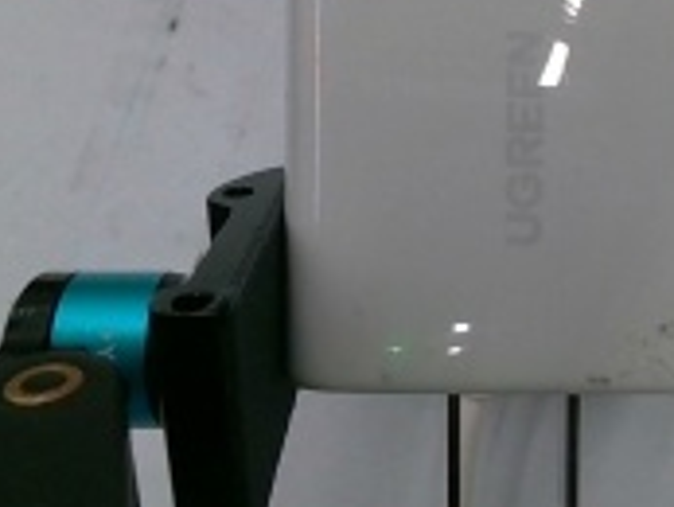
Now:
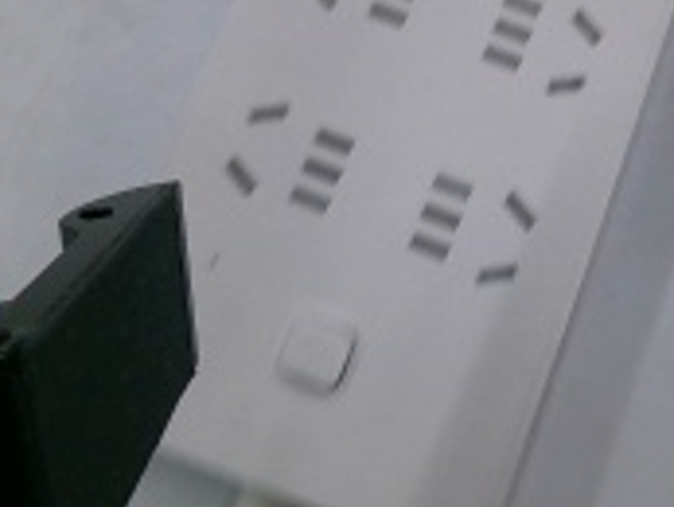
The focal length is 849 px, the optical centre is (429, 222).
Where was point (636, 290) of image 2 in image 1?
out of view
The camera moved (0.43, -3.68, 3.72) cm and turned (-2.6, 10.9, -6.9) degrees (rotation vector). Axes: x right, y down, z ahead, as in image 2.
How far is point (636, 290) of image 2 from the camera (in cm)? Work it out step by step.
In image 1: out of view, so can't triangulate
Estimated depth ≈ 19.6 cm
